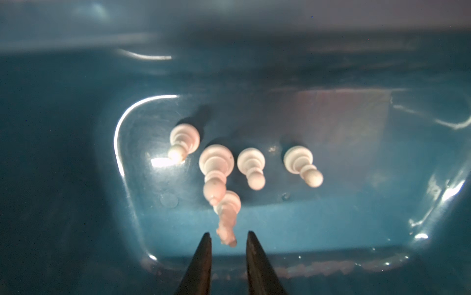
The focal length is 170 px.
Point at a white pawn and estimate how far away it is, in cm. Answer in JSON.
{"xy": [298, 156], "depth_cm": 9.2}
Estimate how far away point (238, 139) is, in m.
0.094
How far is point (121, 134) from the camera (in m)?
0.090
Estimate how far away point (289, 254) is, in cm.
13.2
